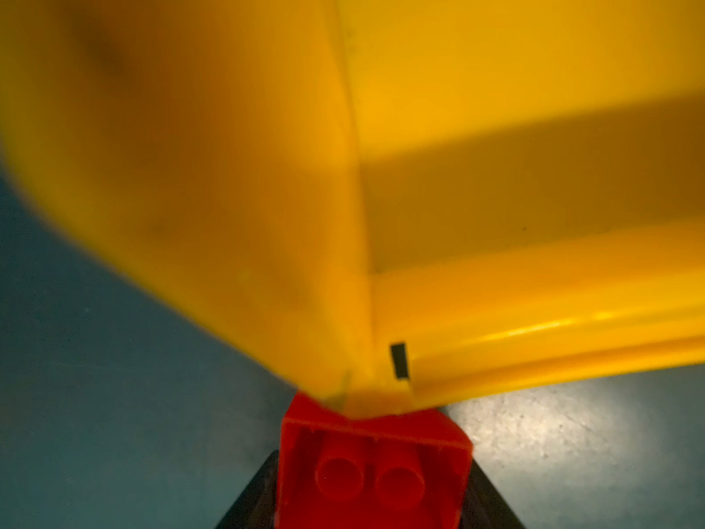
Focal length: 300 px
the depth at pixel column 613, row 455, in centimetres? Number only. 8.9
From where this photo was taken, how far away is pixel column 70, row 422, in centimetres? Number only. 10.7
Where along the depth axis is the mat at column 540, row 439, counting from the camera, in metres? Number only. 0.091
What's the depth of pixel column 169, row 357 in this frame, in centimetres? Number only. 10.0
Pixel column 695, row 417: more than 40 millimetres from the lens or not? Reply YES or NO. YES
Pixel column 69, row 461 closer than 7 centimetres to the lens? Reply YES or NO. NO
